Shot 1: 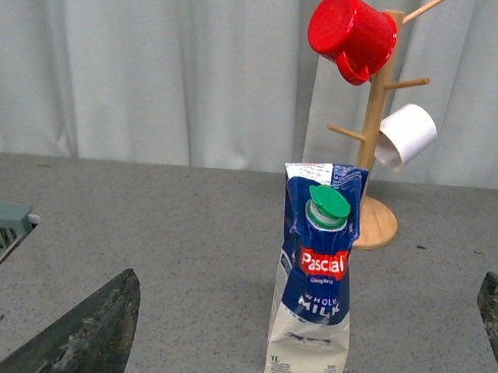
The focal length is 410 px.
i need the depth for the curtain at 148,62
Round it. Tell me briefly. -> 65 cm, roughly.
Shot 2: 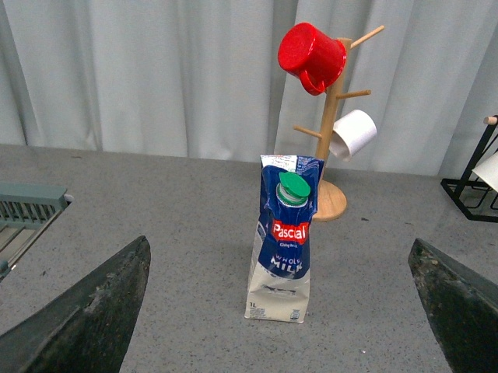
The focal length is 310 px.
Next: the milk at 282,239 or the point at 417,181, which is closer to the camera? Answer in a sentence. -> The milk at 282,239 is closer to the camera.
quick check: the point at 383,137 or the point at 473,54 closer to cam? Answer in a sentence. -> It's the point at 473,54.
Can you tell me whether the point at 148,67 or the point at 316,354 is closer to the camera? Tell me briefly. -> Going with the point at 316,354.
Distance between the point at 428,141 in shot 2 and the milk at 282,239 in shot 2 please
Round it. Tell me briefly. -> 56 cm
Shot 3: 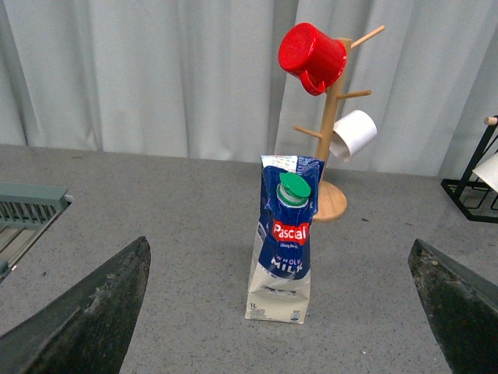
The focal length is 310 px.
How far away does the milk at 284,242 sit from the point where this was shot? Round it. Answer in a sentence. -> I'd say 29 cm.
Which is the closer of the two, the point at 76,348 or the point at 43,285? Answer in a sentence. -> The point at 76,348 is nearer.
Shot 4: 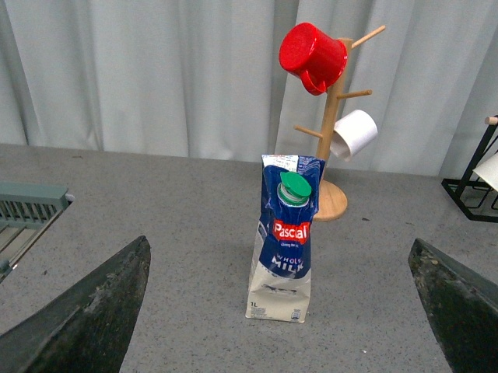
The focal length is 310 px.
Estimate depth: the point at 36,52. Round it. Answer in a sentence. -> It's 61 cm away.
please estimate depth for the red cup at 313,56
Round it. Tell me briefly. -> Maybe 40 cm.
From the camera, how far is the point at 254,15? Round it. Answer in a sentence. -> I'd estimate 56 cm.
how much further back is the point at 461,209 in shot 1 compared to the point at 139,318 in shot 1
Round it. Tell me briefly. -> Looks like 21 cm.
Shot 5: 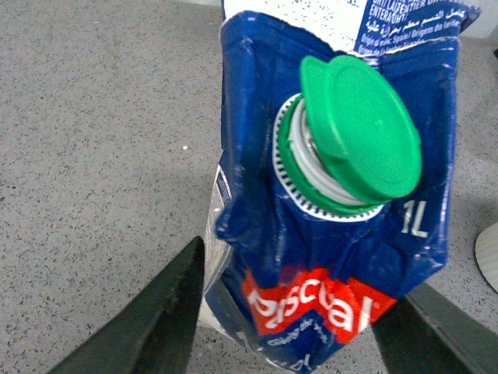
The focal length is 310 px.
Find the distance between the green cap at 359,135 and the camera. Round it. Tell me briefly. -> 6 cm from the camera.
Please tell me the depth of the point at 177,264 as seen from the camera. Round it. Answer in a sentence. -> The depth is 8 cm.
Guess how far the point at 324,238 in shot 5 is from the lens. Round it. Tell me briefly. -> Around 7 cm.
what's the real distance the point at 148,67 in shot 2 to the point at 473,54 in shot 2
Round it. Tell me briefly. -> About 62 cm, straight-line.
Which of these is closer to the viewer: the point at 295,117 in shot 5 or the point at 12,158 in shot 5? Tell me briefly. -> Looks like the point at 295,117 in shot 5.
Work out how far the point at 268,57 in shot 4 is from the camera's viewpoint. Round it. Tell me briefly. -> Looks like 59 cm.
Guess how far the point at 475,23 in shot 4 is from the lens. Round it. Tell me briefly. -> 54 cm.
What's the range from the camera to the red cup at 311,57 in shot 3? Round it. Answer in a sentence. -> The depth is 40 cm.
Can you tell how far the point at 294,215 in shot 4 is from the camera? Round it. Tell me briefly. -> Estimated at 29 cm.
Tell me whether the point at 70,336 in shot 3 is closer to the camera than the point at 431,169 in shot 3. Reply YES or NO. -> YES
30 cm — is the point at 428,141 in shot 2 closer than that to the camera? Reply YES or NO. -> NO
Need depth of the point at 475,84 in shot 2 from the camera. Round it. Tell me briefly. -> About 62 cm from the camera.
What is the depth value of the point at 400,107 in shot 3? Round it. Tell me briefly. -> About 64 cm.
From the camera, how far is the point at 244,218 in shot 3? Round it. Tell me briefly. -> Looks like 55 cm.
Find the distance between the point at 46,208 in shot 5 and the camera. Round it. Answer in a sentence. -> The camera is 24 cm from the point at 46,208 in shot 5.
